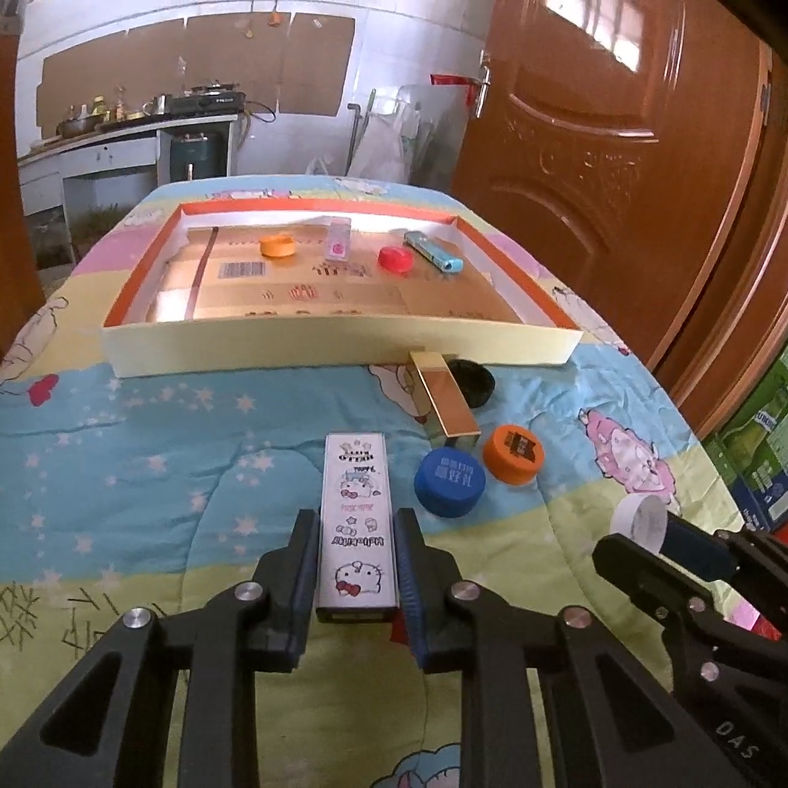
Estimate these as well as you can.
Q1. Can you tell me if the lid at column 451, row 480 is narrow enough for a gripper that opens to 10 mm?
A1. No

Q2. For the bottle cap at column 511, row 453, the stationary target, which direction must the Hello Kitty lighter be moved horizontally in the image?
A2. Right

